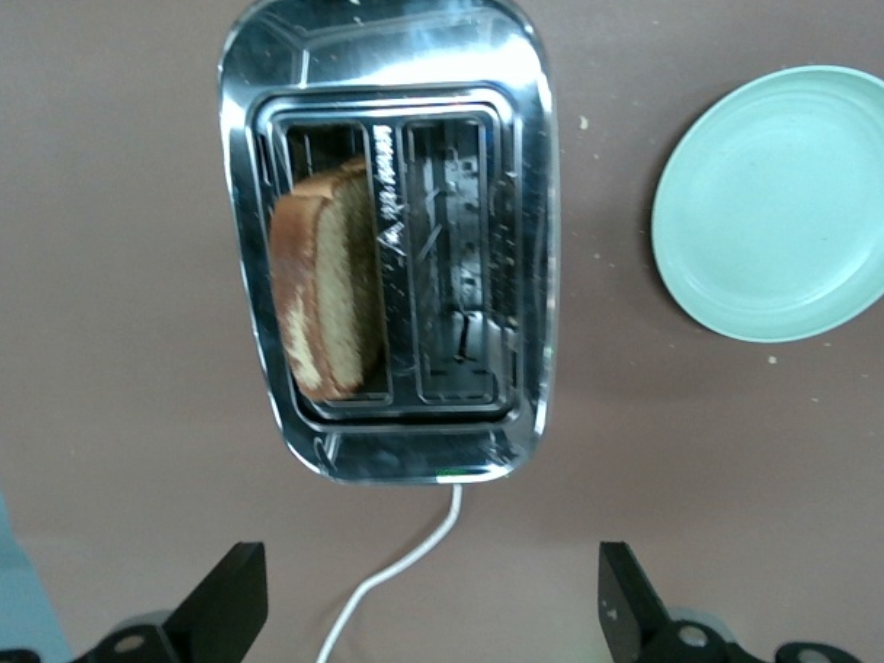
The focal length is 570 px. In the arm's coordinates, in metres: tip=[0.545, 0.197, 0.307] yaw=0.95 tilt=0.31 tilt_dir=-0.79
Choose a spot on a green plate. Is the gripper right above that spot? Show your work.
Green plate: pixel (793, 207)
Where the gripper would land: (463, 357)
Gap right in the image ≈ 0.241 m
Gap up in the image ≈ 0.047 m
Image right, in the arm's axes = (cos(yaw), sin(yaw)) = (cos(0.95), sin(0.95)) = (0.582, 0.813)
Image up, in the arm's axes = (-sin(yaw), cos(yaw)) = (-0.813, 0.582)
Move = gap right · image right + gap up · image up = 0.241 · (0.582, 0.813) + 0.047 · (-0.813, 0.582) = (0.102, 0.223) m
Target = tip + move = (0.545, 0.197) + (0.102, 0.223) = (0.647, 0.420) m
Length of the move = √(0.102² + 0.223²) = 0.245 m
Lined up (within 0.02 m)? 0.245 ≥ 0.02, so no
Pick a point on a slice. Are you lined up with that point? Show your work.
Slice: pixel (324, 250)
Where the gripper would land: (463, 357)
Gap right in the image ≈ -0.058 m
Gap up in the image ≈ 0.063 m
Image right, in the arm's axes = (cos(yaw), sin(yaw)) = (cos(0.95), sin(0.95)) = (0.582, 0.813)
Image up, in the arm's axes = (-sin(yaw), cos(yaw)) = (-0.813, 0.582)
Move = gap right · image right + gap up · image up = -0.058 · (0.582, 0.813) + 0.063 · (-0.813, 0.582) = (-0.085, -0.010) m
Target = tip + move = (0.545, 0.197) + (-0.085, -0.010) = (0.460, 0.187) m
Length of the move = √((-0.085)² + (-0.010)²) = 0.086 m
Lined up (within 0.02 m)? 0.086 ≥ 0.02, so no
